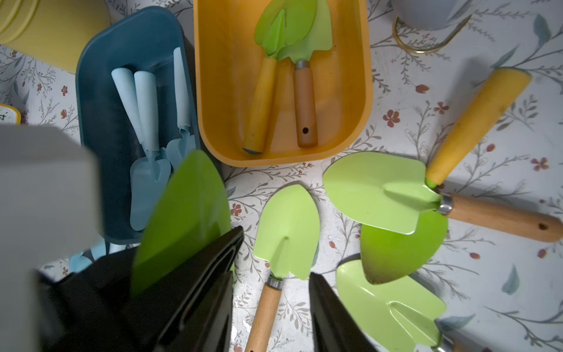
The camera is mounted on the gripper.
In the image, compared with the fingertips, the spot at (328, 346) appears lower.
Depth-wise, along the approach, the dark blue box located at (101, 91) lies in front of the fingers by 9 inches.
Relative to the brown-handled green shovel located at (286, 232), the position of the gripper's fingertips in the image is lower.
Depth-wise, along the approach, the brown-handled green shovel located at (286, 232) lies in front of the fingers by 5 inches.
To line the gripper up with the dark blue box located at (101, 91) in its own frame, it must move 2 inches up.
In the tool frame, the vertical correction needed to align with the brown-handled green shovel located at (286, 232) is 3 inches down.
